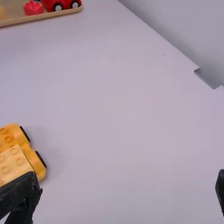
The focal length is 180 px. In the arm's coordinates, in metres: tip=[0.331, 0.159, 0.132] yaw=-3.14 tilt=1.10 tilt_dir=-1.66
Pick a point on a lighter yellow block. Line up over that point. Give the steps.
Lighter yellow block: at (11, 164)
Going straight down, the gripper lands at: (105, 221)
Error right in the picture ≈ -0.114 m
Error up in the picture ≈ 0.051 m
Picture right, in the arm's axes = (cos(yaw), sin(yaw)) = (cos(-3.14), sin(-3.14)) = (-1.000, -0.002)
Picture up, in the arm's axes = (-sin(yaw), cos(yaw)) = (0.002, -1.000)
Move = error right × picture right + error up × picture up = -0.114 × (-1.000, -0.002) + 0.051 × (0.002, -1.000) = (0.114, -0.051) m
Target = tip + move = (0.331, 0.159) + (0.114, -0.051) = (0.445, 0.108) m
Length of the move = √(0.114² + (-0.051)²) = 0.125 m
Already lined up (within 0.02 m)? 0.125 ≥ 0.02, so no
